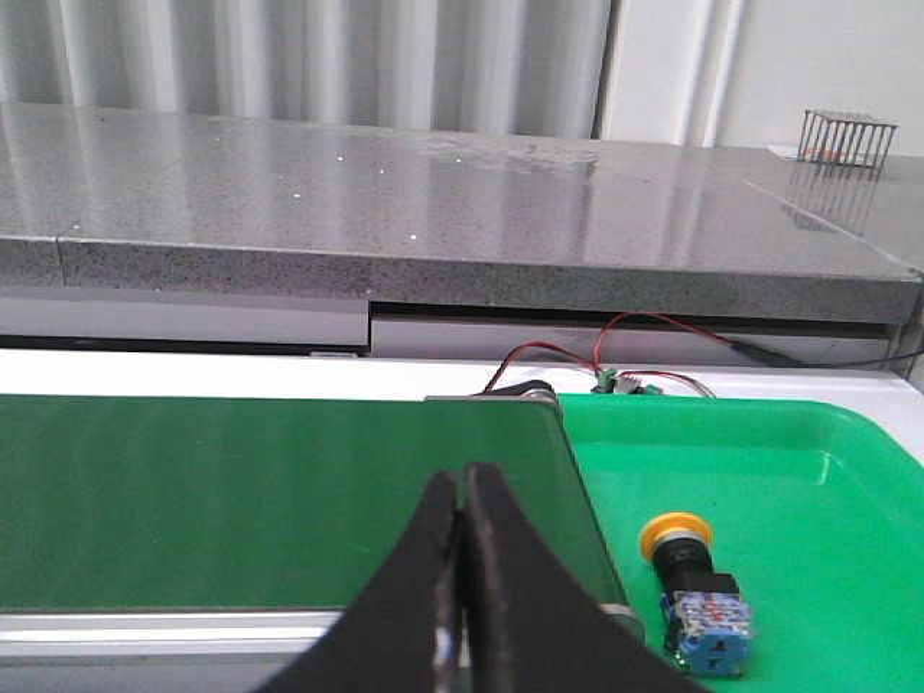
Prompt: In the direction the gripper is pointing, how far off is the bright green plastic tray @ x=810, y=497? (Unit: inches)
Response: Estimated 11.6 in.

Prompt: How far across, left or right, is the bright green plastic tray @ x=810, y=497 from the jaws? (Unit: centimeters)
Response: Estimate: 22.0 cm to the right.

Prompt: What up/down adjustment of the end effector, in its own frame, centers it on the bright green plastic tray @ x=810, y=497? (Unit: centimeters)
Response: Shift 18.9 cm down.

